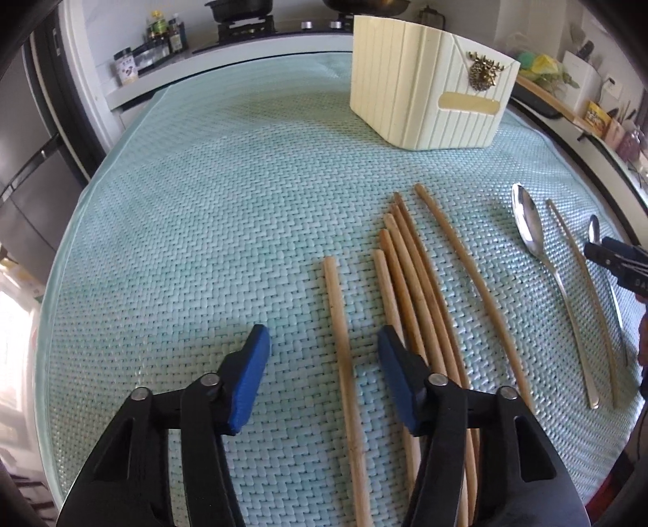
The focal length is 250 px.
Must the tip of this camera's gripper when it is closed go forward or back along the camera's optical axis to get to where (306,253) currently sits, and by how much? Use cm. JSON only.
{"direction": "forward", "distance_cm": 2.1}

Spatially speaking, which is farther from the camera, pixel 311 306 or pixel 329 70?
pixel 329 70

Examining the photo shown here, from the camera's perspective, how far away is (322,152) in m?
0.208

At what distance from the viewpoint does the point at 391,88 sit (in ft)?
0.569

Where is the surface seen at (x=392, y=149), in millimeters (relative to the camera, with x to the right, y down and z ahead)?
(67, -113, 212)

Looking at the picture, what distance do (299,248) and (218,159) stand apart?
13.7 cm

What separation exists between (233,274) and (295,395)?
3.08 inches

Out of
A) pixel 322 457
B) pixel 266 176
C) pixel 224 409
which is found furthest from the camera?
pixel 266 176

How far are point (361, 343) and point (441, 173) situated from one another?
6.43 inches

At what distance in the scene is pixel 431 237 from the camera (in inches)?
6.19

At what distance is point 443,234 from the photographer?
15.8cm

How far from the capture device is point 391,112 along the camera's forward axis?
18.9 centimetres

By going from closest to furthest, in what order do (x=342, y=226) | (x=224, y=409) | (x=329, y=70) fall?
(x=224, y=409) < (x=342, y=226) < (x=329, y=70)

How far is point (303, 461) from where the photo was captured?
0.299 ft

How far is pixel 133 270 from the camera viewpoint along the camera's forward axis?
0.476 ft

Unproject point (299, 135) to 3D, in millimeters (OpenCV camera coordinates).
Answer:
(-22, -132, 223)

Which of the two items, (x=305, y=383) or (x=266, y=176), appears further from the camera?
(x=266, y=176)

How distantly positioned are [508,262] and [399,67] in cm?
17.7

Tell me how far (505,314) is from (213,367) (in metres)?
0.174

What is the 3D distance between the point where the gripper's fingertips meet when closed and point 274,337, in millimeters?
25

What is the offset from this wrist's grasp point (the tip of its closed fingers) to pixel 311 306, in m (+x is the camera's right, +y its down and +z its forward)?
(-0.005, -0.014, 0.003)

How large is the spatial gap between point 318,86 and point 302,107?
96 millimetres

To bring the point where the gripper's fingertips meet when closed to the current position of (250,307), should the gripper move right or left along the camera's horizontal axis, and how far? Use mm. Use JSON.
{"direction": "left", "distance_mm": 39}

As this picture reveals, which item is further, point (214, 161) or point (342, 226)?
point (214, 161)

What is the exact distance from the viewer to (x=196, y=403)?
0.208 feet

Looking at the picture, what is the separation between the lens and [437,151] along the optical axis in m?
0.216

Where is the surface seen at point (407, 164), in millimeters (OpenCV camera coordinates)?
(75, -92, 199)
